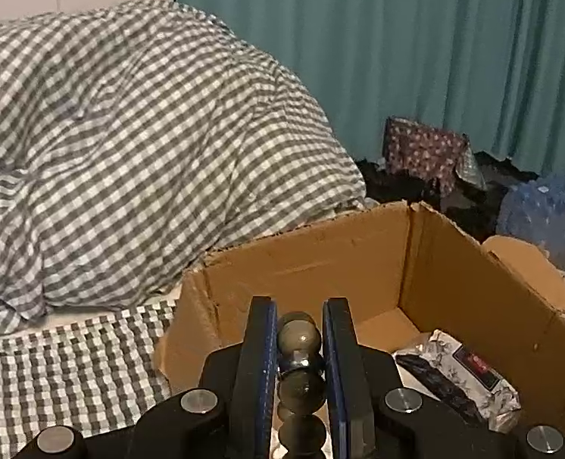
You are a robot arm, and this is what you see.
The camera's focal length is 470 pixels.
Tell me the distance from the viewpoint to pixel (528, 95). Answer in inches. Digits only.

78.7

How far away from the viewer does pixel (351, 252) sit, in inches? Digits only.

18.0

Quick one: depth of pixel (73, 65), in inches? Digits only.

19.4

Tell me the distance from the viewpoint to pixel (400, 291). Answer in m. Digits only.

0.520

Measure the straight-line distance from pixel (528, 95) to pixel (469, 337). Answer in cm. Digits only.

202.6

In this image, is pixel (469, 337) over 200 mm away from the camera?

yes

